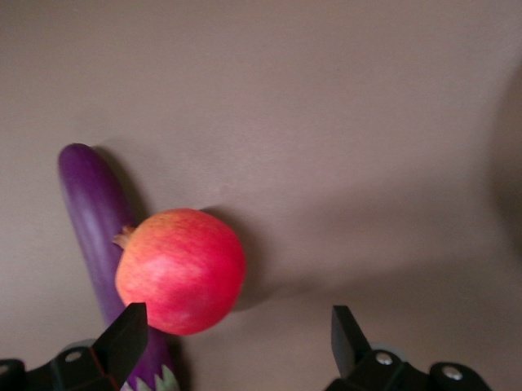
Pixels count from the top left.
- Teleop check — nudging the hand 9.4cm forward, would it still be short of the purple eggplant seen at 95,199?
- no
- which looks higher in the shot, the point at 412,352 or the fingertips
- the fingertips
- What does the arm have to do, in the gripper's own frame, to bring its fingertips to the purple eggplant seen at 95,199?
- 10.6cm to the left; 5.1cm up; 6.3cm forward
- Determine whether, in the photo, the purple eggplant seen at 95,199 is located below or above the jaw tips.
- above
